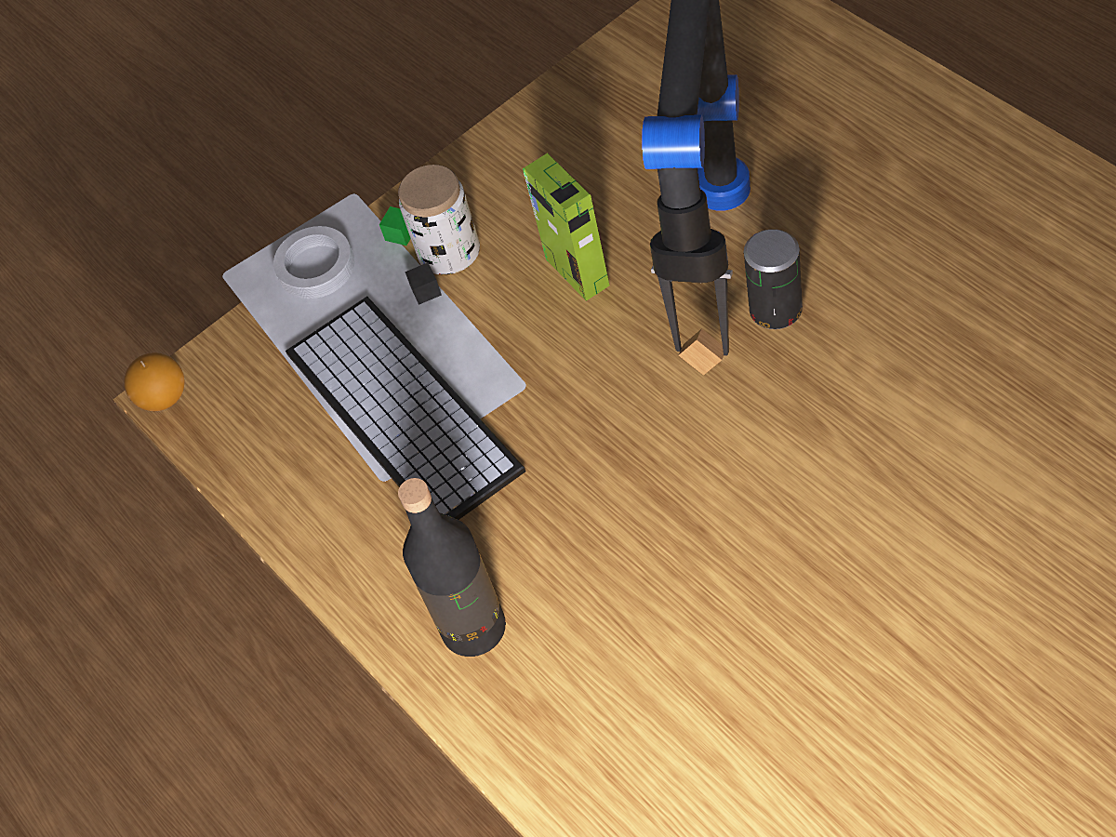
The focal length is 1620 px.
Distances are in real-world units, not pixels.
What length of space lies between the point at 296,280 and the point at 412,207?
8.36 inches

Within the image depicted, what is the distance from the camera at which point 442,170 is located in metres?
2.07

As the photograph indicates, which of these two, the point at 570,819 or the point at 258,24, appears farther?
the point at 258,24

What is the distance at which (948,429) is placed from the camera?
74.78 inches

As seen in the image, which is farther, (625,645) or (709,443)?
(709,443)

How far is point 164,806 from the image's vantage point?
273.3cm

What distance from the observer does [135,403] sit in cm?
206.6

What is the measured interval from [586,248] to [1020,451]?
0.58m

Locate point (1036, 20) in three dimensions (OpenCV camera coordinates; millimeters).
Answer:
(1008, -838, 3417)

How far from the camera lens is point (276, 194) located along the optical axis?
348.3cm

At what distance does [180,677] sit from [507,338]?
1140 mm

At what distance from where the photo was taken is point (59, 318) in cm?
338.3

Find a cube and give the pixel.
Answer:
(423,283)

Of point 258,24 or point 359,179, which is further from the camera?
point 258,24

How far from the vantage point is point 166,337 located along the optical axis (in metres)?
3.31

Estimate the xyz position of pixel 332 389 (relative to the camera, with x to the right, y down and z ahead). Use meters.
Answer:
(-0.285, -0.037, 2.052)

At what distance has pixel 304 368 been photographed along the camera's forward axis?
2.08 metres

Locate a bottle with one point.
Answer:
[450,575]

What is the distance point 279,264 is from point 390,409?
29.8 cm
